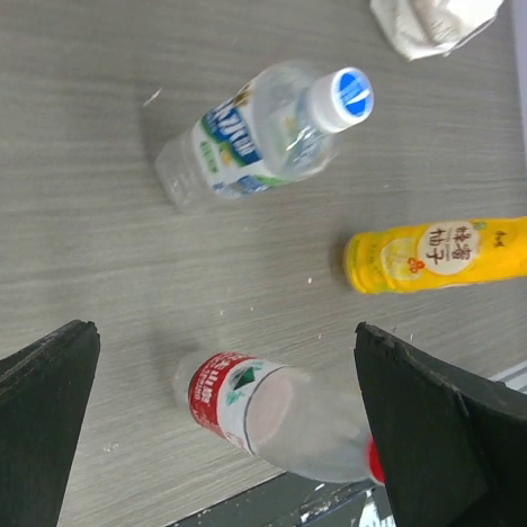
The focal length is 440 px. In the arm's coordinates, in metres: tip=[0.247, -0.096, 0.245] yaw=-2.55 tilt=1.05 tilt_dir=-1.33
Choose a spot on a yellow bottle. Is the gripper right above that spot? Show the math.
Yellow bottle: at (445, 253)
Spot straight below the gripper: (74, 314)
Gap right in the picture ≈ 0.295 m
Gap up in the picture ≈ 0.054 m
Picture right, in the arm's axes = (cos(yaw), sin(yaw)) = (cos(-2.55), sin(-2.55)) = (-0.830, -0.558)
Picture up, in the arm's axes = (-sin(yaw), cos(yaw)) = (0.558, -0.830)
Move = gap right * picture right + gap up * picture up = 0.295 * (-0.830, -0.558) + 0.054 * (0.558, -0.830) = (-0.215, -0.209) m
Goal = tip + move = (0.247, -0.096) + (-0.215, -0.209) = (0.032, -0.305) m
Distance to move = sqrt((-0.215)^2 + (-0.209)^2) = 0.300 m
Lined up (within 0.02 m)? 0.300 >= 0.02, so no
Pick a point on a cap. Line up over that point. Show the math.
Cap: at (340, 98)
Spot straight below the gripper: (74, 314)
Gap right in the picture ≈ 0.089 m
Gap up in the picture ≈ 0.116 m
Picture right, in the arm's axes = (cos(yaw), sin(yaw)) = (cos(-2.55), sin(-2.55)) = (-0.830, -0.558)
Picture up, in the arm's axes = (-sin(yaw), cos(yaw)) = (0.558, -0.830)
Move = gap right * picture right + gap up * picture up = 0.089 * (-0.830, -0.558) + 0.116 * (0.558, -0.830) = (-0.009, -0.146) m
Goal = tip + move = (0.247, -0.096) + (-0.009, -0.146) = (0.238, -0.242) m
Distance to move = sqrt((-0.009)^2 + (-0.146)^2) = 0.146 m
Already lined up (within 0.02 m)? 0.146 >= 0.02, so no
